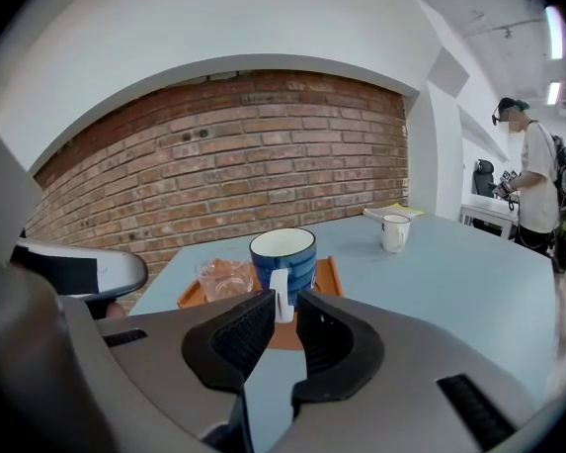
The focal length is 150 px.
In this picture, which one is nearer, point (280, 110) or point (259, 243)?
point (259, 243)

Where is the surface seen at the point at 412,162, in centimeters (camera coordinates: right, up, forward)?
(73.5, 35.6, 64.2)

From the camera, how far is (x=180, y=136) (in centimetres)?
46.2

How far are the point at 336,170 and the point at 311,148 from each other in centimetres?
14.8

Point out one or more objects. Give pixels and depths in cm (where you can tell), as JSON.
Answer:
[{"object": "blue mug", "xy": [283, 254]}, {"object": "brick wall", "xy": [219, 165], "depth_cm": 52.8}, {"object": "person", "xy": [531, 180]}]

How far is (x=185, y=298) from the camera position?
20.0 cm

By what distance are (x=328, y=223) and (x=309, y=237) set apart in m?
0.516

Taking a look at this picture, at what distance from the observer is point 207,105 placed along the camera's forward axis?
1.456ft

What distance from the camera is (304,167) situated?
59.0 cm

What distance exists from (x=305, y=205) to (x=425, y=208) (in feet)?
2.252

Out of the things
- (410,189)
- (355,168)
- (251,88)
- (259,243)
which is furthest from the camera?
(410,189)

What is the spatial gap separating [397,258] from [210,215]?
2.175 ft

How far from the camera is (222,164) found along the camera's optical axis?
0.529 metres

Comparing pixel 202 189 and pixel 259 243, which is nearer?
pixel 259 243

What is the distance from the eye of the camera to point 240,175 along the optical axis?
0.555 meters

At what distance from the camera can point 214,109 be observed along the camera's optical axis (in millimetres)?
455

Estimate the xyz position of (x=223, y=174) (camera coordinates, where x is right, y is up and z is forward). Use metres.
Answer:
(-0.232, 0.201, 0.541)

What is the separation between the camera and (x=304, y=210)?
0.646m
